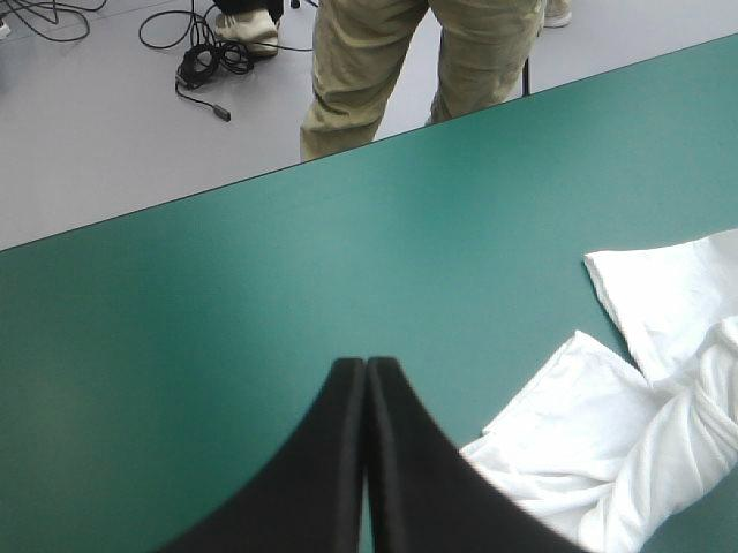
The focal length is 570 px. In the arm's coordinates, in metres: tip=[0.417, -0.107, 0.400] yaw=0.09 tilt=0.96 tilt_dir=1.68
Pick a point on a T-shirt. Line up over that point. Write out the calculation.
T-shirt: pixel (623, 427)
Where the gripper would land: below the picture
Gap right in the picture ~ 0.179 m
Gap up in the picture ~ 0.083 m
Picture right, in the arm's axes = (cos(yaw), sin(yaw)) = (cos(0.09), sin(0.09)) = (0.996, 0.090)
Picture up, in the arm's axes = (-sin(yaw), cos(yaw)) = (-0.090, 0.996)
Move = gap right * picture right + gap up * picture up = 0.179 * (0.996, 0.090) + 0.083 * (-0.090, 0.996) = (0.171, 0.099) m
New position = tip + move = (0.417, -0.107) + (0.171, 0.099) = (0.588, -0.008) m
Length of the move = sqrt(0.171**2 + 0.099**2) = 0.198 m
Lined up to begin with (within 0.02 m)? 0.198 >= 0.02, so no
